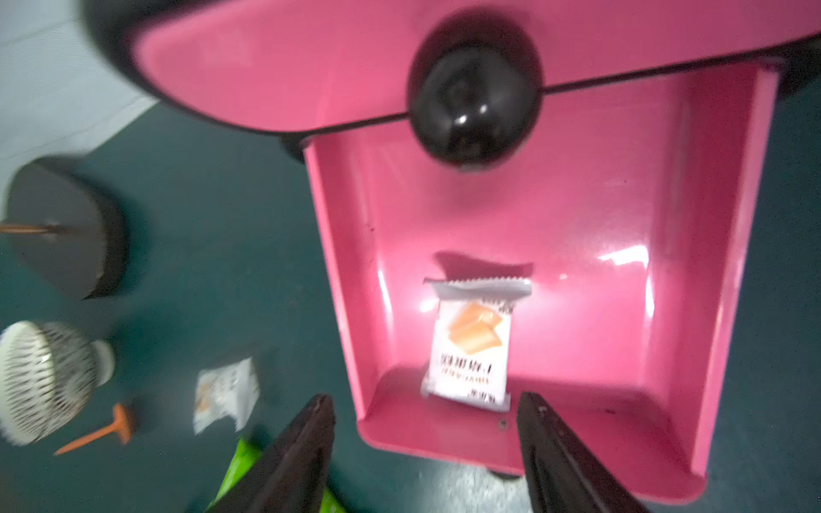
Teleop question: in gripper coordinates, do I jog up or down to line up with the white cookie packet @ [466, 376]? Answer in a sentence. Move the gripper down.
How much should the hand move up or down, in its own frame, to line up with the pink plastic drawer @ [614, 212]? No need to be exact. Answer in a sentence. Offset is 40 millimeters up.
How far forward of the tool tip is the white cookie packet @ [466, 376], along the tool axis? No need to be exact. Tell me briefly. Something like 55 millimeters.
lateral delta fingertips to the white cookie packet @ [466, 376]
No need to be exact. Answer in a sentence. It comes to 27 millimeters right.
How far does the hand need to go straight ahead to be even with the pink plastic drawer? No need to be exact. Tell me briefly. 72 millimeters along the approach axis.
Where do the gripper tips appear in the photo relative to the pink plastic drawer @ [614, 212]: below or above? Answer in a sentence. The gripper tips appear below the pink plastic drawer @ [614, 212] in the photo.
